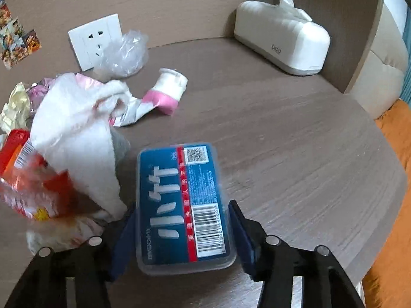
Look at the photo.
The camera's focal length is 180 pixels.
The blue-lidded box near (181, 204) less wide than 90 millimetres? Yes or no? -> yes
Taking depth into account, what's the distance between the blue-lidded box near (181, 204) and the pink tub near (168, 90)? Tell me briefly. -> My estimate is 102 millimetres.
Compute the depth of the blue-lidded box near (181, 204) in camera coordinates. Tell me briefly. -> Roughly 101 millimetres from the viewpoint.
